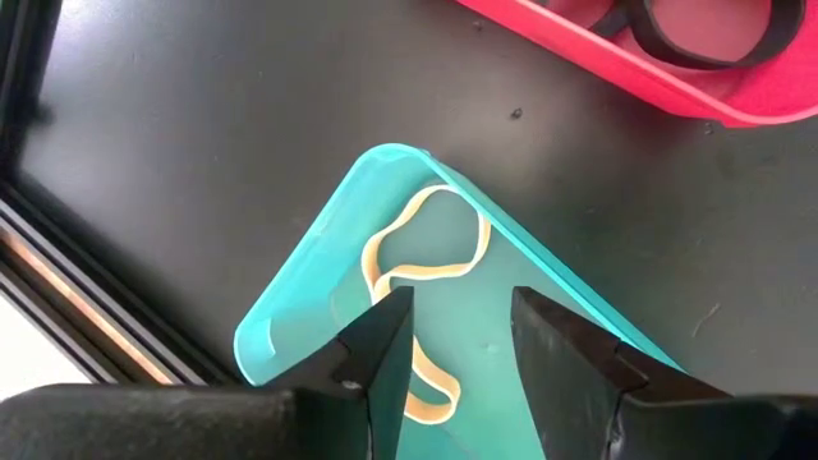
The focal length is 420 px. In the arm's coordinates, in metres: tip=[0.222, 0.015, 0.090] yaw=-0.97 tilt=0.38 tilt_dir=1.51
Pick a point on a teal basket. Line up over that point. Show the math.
Teal basket: pixel (294, 313)
Where the gripper would land: (494, 248)
Gap right in the picture ≈ -0.097 m
Gap up in the picture ≈ -0.034 m
Picture right, in the arm's axes = (cos(yaw), sin(yaw)) = (cos(-0.97), sin(-0.97)) = (0.565, -0.825)
Picture up, in the arm's axes = (-sin(yaw), cos(yaw)) = (0.825, 0.565)
Move = gap right × picture right + gap up × picture up = -0.097 × (0.565, -0.825) + (-0.034) × (0.825, 0.565) = (-0.083, 0.061) m
Goal = tip + move = (0.222, 0.015) + (-0.083, 0.061) = (0.139, 0.076) m
Length of the move = √((-0.083)² + 0.061²) = 0.103 m
Already lined up (within 0.02 m)? 0.103 ≥ 0.02, so no
